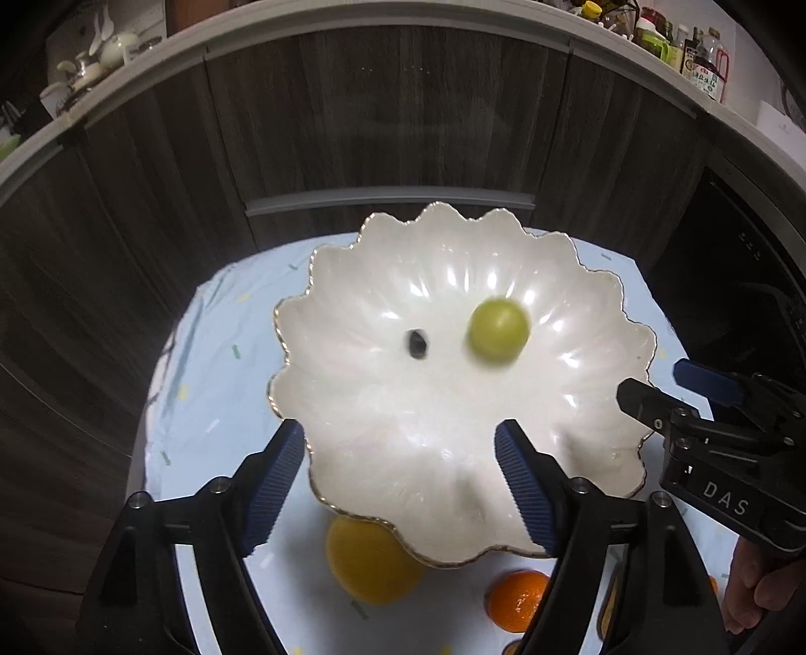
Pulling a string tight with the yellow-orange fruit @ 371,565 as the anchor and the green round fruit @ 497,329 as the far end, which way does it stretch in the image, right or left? right
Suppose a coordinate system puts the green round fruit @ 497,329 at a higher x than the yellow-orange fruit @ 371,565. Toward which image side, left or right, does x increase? right
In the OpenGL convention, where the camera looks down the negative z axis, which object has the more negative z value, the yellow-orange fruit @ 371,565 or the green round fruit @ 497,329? the green round fruit
